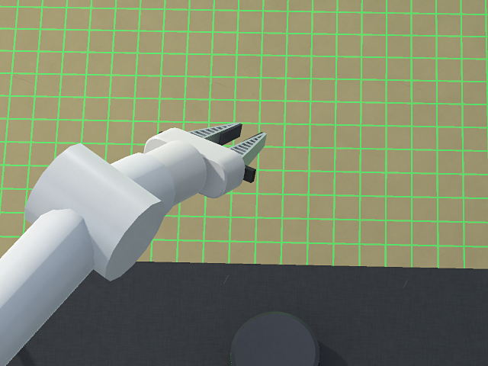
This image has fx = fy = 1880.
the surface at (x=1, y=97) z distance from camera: 9.4 ft
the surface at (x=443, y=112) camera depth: 9.3 ft
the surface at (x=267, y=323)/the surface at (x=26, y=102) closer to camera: the surface at (x=267, y=323)
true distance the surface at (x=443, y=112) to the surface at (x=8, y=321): 5.2 ft
